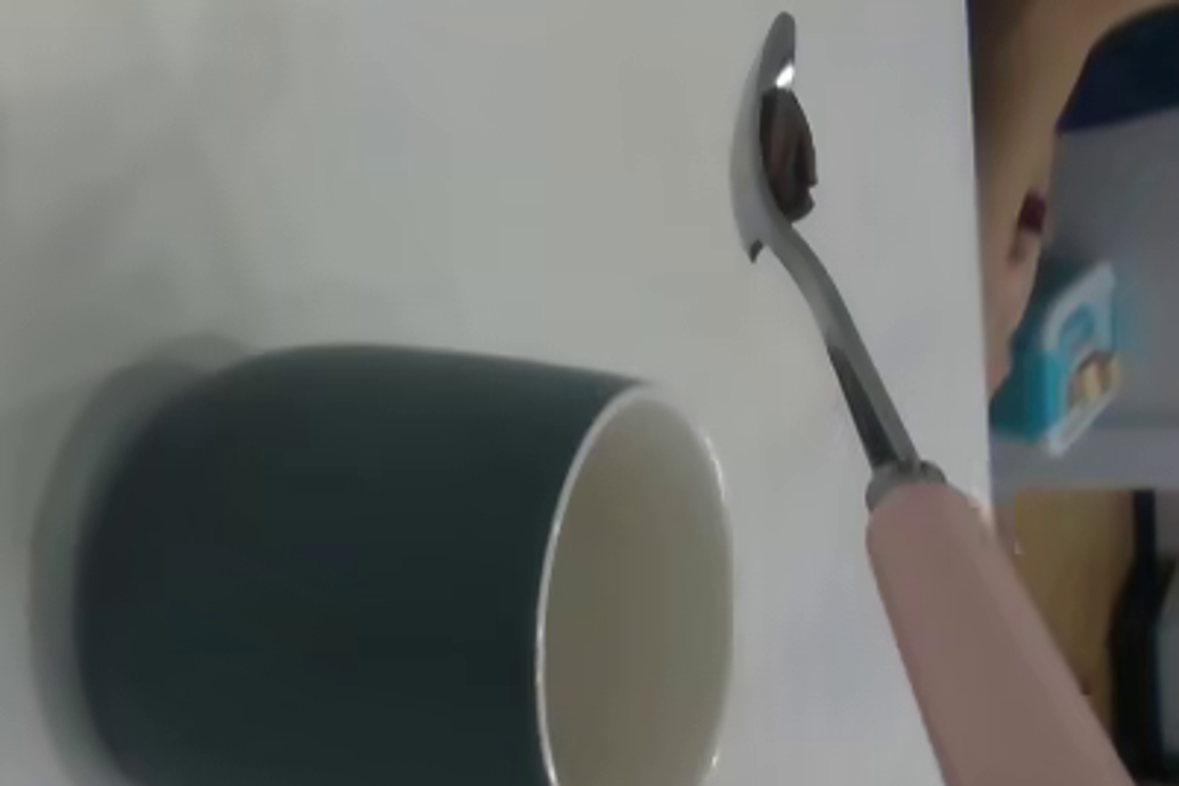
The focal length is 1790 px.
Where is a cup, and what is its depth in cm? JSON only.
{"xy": [400, 608], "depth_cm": 27.4}
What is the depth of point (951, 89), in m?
0.801
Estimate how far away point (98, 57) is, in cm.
32.4
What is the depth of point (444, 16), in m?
0.429
